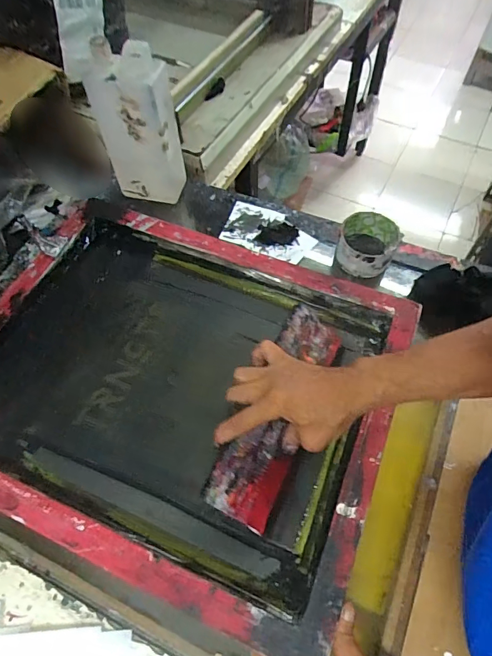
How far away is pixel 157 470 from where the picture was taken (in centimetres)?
45.7

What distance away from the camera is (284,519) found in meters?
0.433

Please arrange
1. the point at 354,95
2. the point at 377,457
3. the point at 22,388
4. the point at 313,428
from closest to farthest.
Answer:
the point at 313,428
the point at 377,457
the point at 22,388
the point at 354,95

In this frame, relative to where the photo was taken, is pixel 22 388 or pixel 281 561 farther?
pixel 22 388

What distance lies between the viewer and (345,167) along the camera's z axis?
1784mm

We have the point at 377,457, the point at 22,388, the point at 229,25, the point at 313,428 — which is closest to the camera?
the point at 313,428

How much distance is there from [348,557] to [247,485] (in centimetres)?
11.4

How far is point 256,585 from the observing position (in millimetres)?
402

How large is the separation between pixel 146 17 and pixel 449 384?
1047mm

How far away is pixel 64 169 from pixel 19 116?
100 millimetres

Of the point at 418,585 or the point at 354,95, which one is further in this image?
the point at 354,95

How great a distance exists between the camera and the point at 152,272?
583 millimetres

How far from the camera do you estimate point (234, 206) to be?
0.644m

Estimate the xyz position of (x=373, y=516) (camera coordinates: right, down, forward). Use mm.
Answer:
(151, 222, 481)

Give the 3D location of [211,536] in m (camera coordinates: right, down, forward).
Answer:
(-0.036, 0.217, 0.426)

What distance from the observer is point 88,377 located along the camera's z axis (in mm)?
508

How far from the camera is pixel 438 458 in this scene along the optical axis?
469mm

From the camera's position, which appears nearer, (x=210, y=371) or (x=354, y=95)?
(x=210, y=371)

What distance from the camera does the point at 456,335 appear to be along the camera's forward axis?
38.1cm

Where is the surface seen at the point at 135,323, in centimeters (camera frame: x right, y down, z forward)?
(-14.8, -0.6, 54.8)

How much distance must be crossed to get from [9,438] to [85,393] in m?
0.094

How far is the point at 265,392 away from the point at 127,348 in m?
0.214

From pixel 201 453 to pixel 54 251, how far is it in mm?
340
